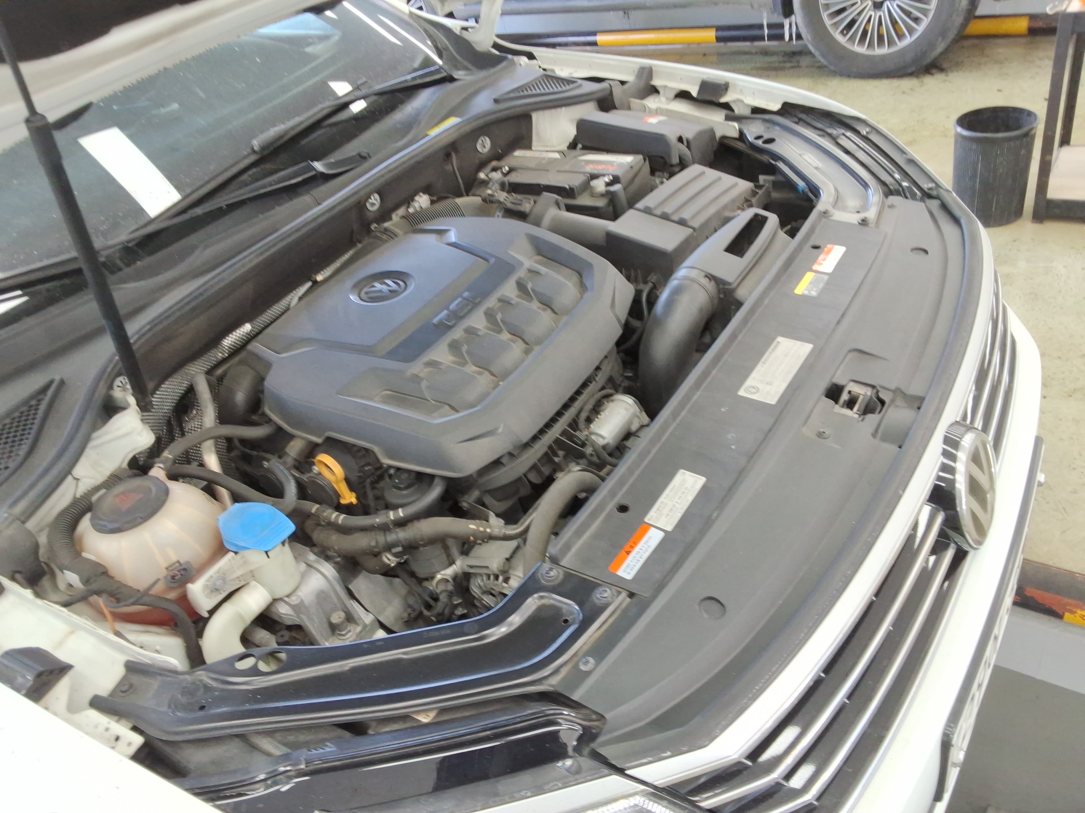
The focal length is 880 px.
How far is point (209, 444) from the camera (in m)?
1.211
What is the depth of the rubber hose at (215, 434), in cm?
113.7
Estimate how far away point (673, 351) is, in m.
1.188
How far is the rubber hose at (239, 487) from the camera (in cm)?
115.4
